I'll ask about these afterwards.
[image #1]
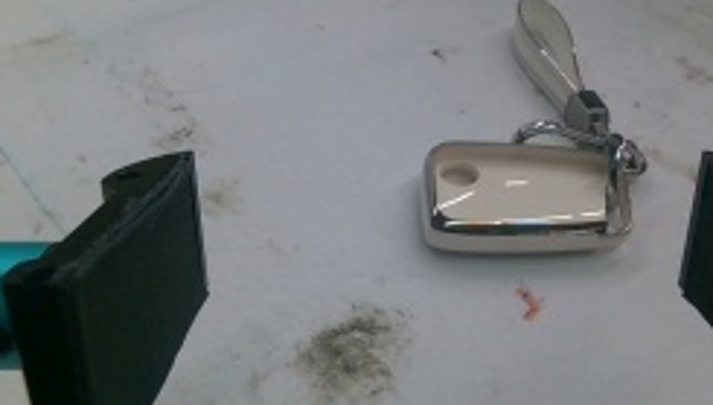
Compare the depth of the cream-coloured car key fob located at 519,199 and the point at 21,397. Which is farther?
the cream-coloured car key fob located at 519,199

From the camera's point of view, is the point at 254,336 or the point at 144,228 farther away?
the point at 254,336

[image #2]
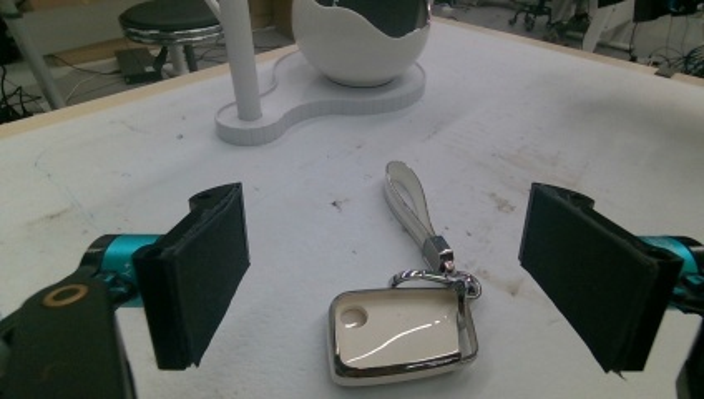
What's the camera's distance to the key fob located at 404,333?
about 162 mm

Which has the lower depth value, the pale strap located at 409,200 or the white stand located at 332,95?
the pale strap

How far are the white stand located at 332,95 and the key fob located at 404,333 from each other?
about 248 mm

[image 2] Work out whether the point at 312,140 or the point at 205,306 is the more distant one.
the point at 312,140

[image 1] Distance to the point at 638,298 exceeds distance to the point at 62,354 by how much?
about 117 mm

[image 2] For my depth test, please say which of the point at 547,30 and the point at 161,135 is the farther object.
the point at 547,30

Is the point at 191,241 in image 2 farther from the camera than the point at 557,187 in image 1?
no

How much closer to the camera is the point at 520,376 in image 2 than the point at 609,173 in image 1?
46 mm

